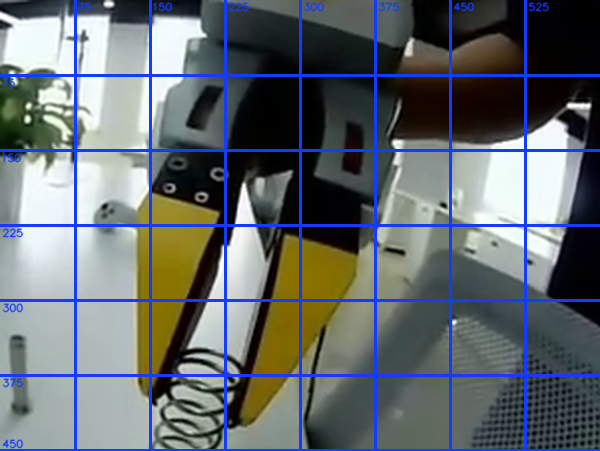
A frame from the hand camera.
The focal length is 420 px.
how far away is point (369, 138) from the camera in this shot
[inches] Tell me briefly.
Looks like 5.6 in.
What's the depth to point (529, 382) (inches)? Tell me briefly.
Looks like 7.8 in.
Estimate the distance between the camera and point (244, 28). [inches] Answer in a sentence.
It's roughly 5.8 in from the lens.
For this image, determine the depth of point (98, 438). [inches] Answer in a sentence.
Its depth is about 8.7 in.
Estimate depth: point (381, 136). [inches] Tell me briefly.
Estimated at 5.7 in.
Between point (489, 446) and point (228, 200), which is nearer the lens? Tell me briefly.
Point (228, 200), by the look of it.
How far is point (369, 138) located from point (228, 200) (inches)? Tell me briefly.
Around 2.3 in, point to point.
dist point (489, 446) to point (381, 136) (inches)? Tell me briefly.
Just about 6.8 in.
